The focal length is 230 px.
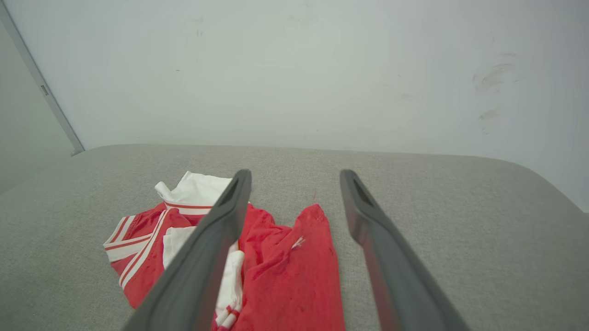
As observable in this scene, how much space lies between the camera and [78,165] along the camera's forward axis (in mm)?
515

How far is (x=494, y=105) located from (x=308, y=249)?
2.054 feet

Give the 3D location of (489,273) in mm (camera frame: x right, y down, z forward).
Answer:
(207, 117, 225)

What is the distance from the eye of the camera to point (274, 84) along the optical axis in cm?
63.0

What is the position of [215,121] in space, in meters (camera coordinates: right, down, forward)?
(-0.255, -0.136, 0.731)

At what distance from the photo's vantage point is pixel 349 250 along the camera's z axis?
0.259 metres

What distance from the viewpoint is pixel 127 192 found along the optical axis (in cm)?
38.7

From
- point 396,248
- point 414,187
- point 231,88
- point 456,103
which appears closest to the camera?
point 396,248

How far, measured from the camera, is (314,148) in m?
0.709

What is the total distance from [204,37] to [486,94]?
738 mm

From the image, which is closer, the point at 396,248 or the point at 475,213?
the point at 396,248

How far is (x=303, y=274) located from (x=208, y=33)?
2.103ft

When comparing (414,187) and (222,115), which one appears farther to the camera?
(222,115)

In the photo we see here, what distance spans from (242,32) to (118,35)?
40.0cm

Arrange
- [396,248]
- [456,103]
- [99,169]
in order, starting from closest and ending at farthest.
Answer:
[396,248] < [99,169] < [456,103]

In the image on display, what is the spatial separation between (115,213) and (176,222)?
16.0cm

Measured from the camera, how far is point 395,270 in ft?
0.212

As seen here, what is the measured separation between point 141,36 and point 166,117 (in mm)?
250

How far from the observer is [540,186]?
0.346 meters

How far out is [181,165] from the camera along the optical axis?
45.9 cm

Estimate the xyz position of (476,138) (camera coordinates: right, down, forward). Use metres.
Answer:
(0.496, -0.066, 0.590)

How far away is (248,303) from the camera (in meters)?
0.168

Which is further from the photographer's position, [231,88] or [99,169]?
[231,88]
